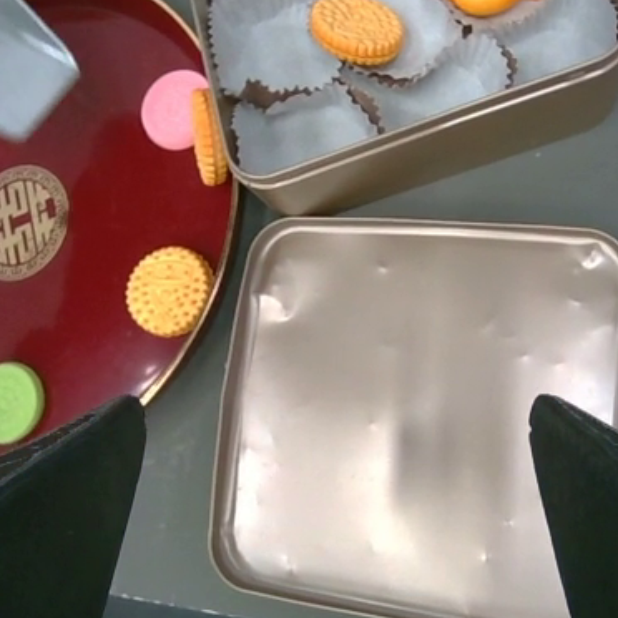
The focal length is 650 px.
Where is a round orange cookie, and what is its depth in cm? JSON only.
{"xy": [358, 27], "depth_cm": 32.8}
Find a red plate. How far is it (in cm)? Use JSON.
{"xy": [47, 309], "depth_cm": 36.9}
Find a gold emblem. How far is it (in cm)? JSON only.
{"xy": [17, 221], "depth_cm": 38.4}
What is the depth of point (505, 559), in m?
0.292
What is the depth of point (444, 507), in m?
0.302
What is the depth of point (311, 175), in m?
0.296
